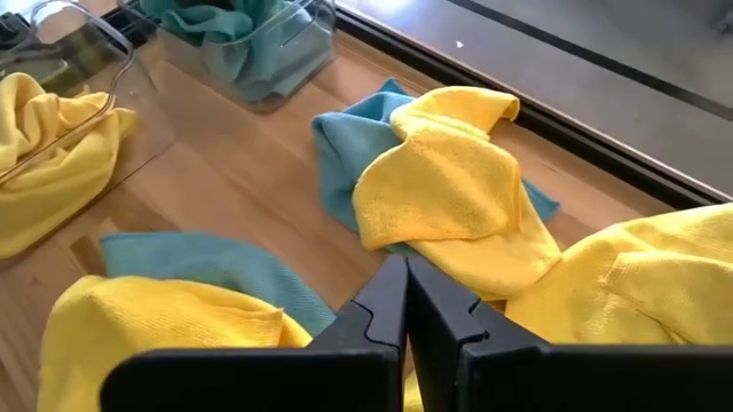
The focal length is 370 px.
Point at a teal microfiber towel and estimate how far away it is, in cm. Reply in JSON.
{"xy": [202, 258], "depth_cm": 32.2}
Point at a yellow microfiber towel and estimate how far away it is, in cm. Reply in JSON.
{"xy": [441, 199], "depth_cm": 30.7}
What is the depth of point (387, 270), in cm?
9.3
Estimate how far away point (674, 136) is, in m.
1.425
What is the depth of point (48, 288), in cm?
34.7
